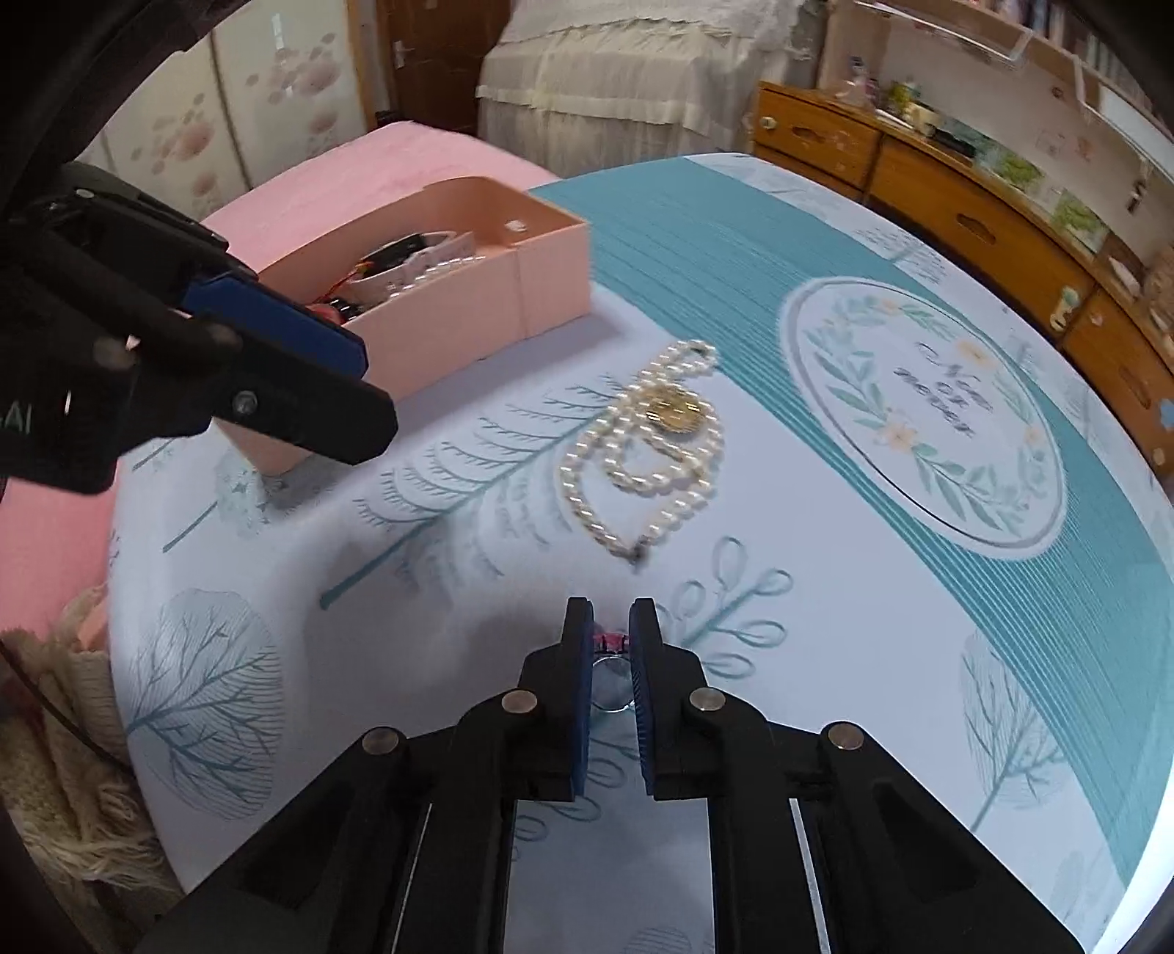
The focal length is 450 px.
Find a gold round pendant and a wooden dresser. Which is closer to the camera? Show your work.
Gold round pendant: at (674, 409), depth ≈ 17.6 cm
Wooden dresser: at (878, 164), depth ≈ 60.6 cm
Compare the depths: 17.6 < 60.6
Answer: gold round pendant
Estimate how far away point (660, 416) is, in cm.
17.3
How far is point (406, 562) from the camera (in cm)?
14.3
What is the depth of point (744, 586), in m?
0.140
